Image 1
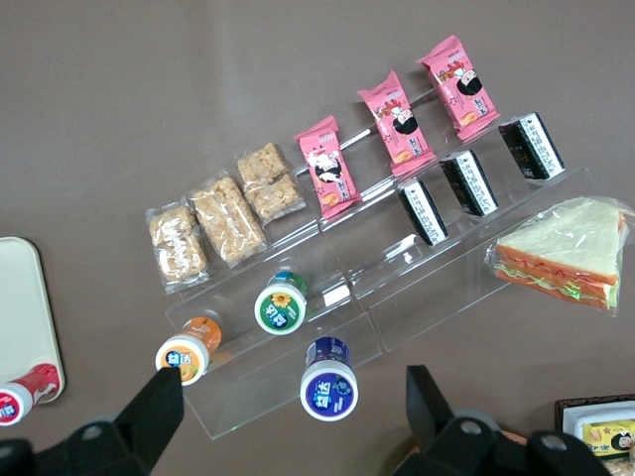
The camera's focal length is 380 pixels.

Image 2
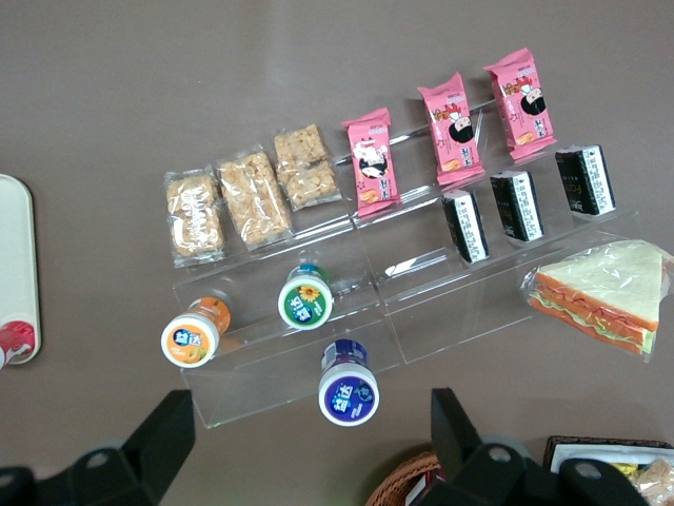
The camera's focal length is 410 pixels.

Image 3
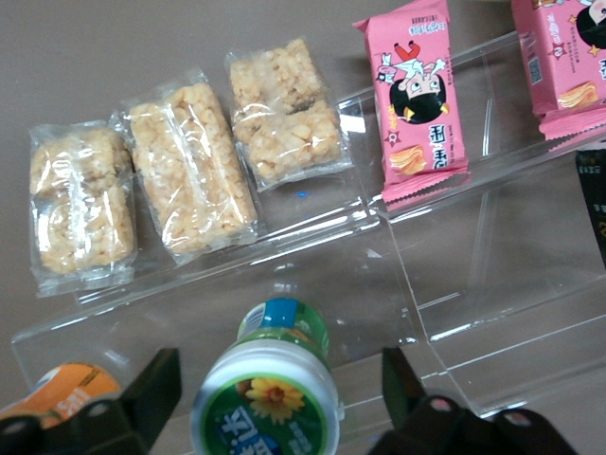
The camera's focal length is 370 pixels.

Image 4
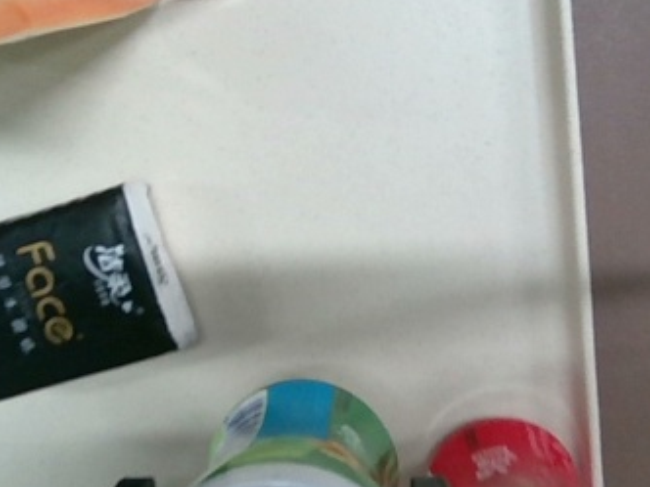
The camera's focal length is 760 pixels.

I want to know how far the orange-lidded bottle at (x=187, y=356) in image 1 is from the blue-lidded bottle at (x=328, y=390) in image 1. 0.167 metres.
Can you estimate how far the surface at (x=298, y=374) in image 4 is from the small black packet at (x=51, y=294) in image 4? 0.085 metres.
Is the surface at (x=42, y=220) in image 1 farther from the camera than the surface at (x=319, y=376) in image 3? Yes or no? Yes.
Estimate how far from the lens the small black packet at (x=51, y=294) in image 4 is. 0.235 metres.
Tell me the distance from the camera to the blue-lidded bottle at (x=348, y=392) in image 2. 0.363 metres.
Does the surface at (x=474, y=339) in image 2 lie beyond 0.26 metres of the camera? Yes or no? Yes.
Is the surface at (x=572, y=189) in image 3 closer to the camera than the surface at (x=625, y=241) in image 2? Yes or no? Yes.
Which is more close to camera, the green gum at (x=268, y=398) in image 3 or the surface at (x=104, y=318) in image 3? The green gum at (x=268, y=398) in image 3.
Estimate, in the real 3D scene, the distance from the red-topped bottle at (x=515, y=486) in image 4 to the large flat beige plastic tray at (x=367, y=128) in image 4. 0.118 metres.
